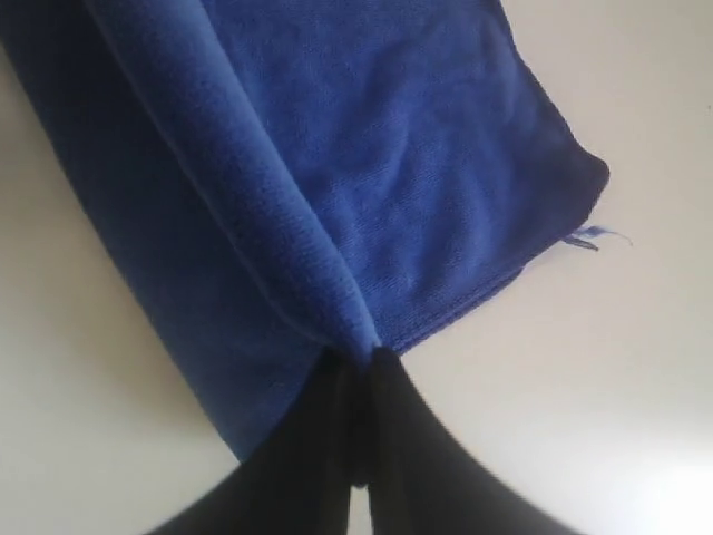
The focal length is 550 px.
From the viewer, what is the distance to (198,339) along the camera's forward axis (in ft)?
0.584

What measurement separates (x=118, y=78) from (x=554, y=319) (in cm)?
21.9

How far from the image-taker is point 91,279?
0.186 meters

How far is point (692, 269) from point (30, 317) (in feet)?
1.104

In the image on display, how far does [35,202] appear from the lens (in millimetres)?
183

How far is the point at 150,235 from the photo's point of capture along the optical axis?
0.182m

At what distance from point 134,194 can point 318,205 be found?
67mm

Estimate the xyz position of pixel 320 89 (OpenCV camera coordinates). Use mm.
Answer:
(-15, -66, 232)

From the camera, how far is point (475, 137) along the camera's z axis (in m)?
0.260

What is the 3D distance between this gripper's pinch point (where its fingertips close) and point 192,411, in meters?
0.096

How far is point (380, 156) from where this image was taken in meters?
0.233

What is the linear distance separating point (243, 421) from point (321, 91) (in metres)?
0.136

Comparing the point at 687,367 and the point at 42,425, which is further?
the point at 687,367

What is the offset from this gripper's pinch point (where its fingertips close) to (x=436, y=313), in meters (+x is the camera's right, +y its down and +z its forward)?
(0.032, -0.006, 0.105)

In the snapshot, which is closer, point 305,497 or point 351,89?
point 305,497

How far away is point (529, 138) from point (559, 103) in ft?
0.155

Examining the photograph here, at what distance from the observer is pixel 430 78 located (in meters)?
0.256

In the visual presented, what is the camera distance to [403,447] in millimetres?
78

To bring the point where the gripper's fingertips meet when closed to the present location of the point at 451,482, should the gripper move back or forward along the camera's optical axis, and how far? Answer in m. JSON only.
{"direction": "back", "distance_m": 0.051}

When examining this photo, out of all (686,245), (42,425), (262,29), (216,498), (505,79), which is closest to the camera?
(216,498)

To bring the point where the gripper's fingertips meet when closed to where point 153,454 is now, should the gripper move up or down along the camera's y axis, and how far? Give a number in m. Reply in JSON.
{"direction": "down", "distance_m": 0.036}

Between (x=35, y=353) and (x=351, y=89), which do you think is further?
(x=351, y=89)

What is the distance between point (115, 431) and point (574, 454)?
0.668 ft

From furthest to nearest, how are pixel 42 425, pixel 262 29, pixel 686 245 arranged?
pixel 686 245 > pixel 262 29 > pixel 42 425

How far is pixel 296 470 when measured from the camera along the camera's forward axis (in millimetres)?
72

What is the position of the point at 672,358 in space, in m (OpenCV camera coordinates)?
(0.174, 0.062, 0.304)

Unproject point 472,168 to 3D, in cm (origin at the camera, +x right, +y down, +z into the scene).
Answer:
(5.5, -3.6, 25.4)
